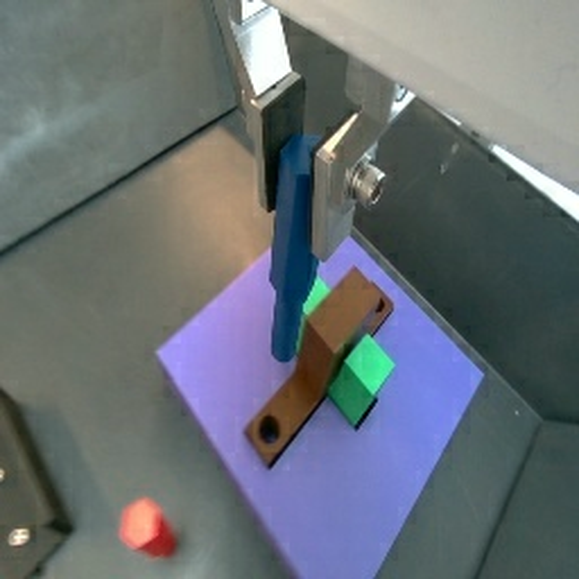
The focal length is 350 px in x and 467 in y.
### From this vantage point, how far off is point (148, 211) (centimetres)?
It's roughly 47.3cm from the lens.

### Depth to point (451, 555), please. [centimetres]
Approximately 33.0cm.

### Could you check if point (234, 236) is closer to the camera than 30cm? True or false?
False

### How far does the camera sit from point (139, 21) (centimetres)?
49.3cm or so.

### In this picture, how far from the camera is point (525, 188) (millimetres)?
Maybe 352mm.

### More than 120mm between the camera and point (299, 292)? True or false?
True

